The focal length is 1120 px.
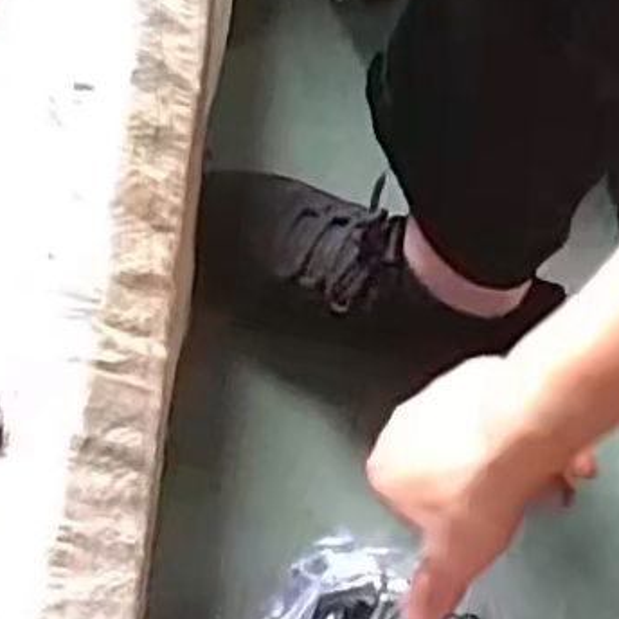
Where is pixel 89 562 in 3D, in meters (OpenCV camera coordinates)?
(-0.069, 0.079, 0.345)

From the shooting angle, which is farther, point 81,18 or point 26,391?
point 81,18

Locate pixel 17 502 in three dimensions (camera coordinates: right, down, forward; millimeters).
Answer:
(-90, 60, 340)

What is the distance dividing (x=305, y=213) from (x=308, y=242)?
2.3 cm

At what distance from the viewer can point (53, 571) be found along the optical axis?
0.335m

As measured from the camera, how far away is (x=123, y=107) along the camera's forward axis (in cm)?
39.9

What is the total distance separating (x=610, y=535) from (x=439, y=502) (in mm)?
342

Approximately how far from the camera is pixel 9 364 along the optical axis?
35.6cm

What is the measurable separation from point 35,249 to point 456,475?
0.565 ft

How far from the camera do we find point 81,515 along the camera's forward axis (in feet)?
1.136

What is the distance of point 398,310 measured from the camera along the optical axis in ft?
2.016

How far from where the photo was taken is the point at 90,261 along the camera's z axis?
373 mm

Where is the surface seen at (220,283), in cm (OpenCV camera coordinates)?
(-5.1, -1.5, 63.8)

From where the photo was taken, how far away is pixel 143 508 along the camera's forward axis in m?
0.371

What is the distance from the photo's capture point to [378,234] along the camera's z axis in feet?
1.933

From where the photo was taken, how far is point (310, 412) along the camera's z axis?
2.281 feet

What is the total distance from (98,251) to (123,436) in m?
0.063

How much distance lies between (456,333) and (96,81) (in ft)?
0.927
